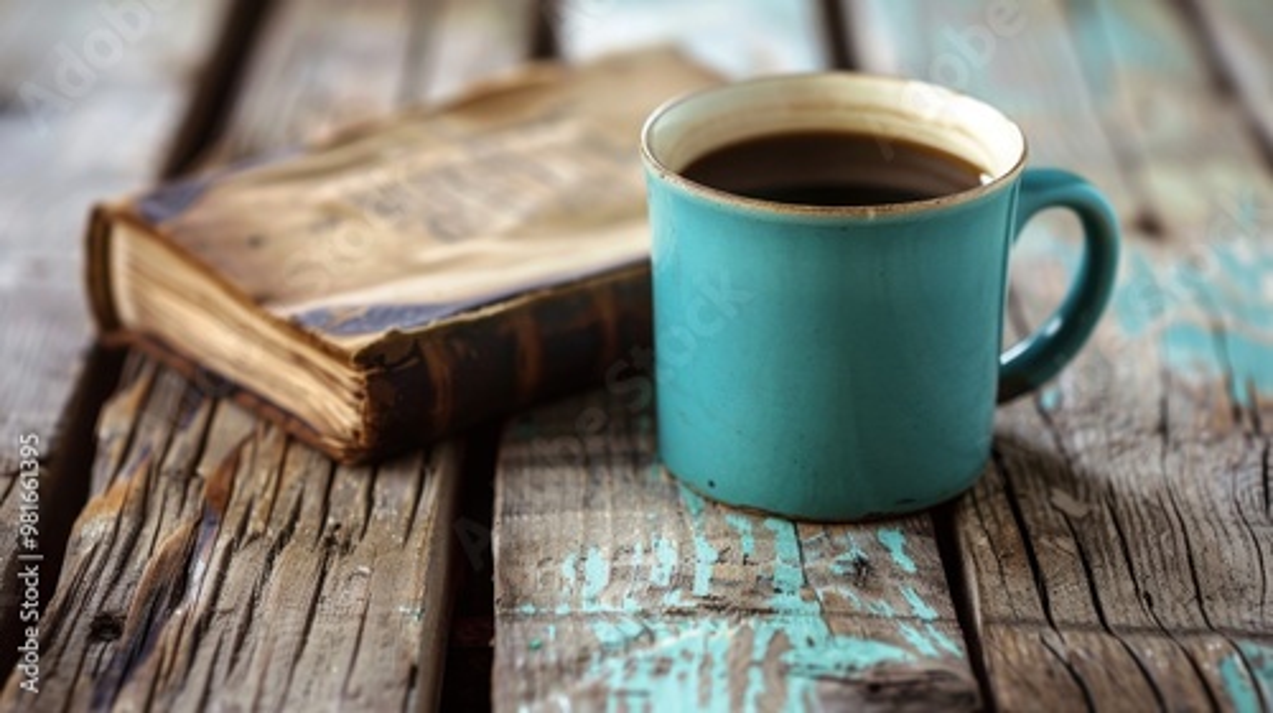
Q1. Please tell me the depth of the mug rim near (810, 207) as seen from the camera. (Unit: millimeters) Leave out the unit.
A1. 549

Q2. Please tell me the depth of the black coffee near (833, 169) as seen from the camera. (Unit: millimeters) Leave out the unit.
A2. 613

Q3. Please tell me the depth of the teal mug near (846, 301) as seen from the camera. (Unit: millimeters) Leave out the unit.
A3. 562

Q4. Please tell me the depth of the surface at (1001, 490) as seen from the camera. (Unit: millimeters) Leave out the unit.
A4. 607

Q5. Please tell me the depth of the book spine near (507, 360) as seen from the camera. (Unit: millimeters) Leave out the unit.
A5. 623

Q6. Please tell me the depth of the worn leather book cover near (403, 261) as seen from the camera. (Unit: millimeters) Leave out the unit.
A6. 649

